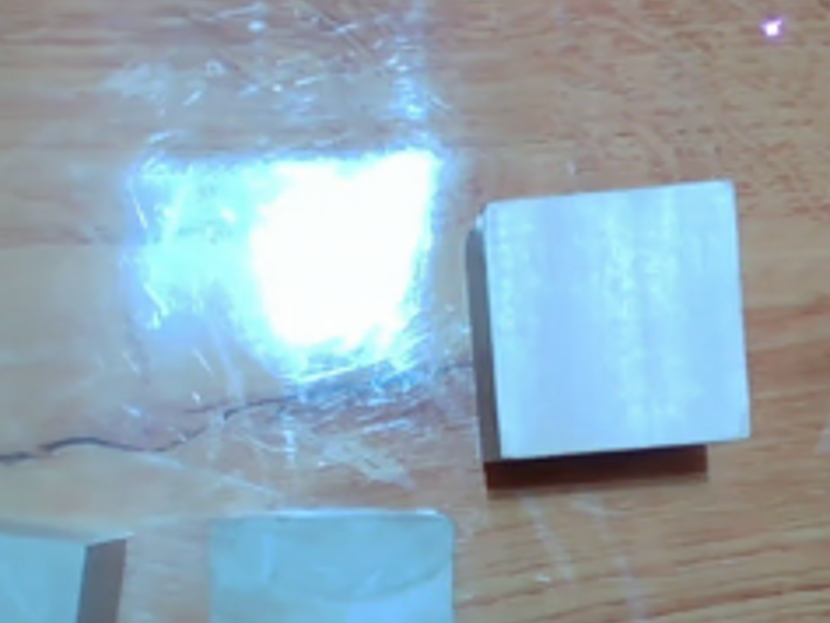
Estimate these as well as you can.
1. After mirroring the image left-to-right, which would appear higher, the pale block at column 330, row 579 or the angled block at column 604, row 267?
The angled block.
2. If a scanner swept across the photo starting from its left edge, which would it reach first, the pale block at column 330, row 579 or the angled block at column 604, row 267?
The pale block.
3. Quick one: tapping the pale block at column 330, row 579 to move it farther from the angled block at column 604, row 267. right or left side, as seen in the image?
Right.
